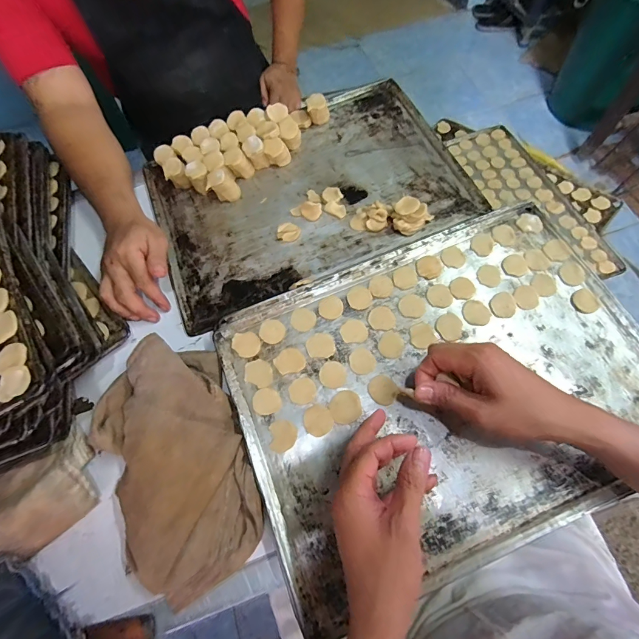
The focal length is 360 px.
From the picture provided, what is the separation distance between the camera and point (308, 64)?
1955mm

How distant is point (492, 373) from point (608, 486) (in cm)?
18.1

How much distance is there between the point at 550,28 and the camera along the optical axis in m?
1.80

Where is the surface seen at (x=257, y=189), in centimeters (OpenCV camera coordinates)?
(-9.7, -20.4, 56.7)

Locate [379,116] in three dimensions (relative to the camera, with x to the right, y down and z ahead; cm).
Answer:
(10.1, -33.9, 60.5)

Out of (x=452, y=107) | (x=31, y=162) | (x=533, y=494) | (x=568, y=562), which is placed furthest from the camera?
(x=452, y=107)

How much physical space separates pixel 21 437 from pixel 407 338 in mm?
410

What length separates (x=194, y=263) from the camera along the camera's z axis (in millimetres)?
516

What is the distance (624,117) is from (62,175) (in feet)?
6.11

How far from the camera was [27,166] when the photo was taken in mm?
510

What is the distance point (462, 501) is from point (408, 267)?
27.0 cm

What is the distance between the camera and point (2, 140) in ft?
1.68

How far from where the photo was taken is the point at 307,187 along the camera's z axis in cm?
56.1

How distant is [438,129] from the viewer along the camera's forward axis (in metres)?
0.93

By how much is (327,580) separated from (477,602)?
0.19 meters

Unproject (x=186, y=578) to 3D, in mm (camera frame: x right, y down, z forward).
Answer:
(-126, 246, 344)

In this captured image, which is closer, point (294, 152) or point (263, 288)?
point (263, 288)

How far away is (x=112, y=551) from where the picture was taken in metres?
0.38

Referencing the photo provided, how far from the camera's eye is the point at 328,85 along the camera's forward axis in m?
1.87

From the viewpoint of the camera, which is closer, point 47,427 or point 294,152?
point 47,427

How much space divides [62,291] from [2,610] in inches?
13.18

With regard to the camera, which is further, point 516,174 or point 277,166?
point 516,174

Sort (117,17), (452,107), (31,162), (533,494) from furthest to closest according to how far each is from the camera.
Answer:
1. (452,107)
2. (117,17)
3. (31,162)
4. (533,494)
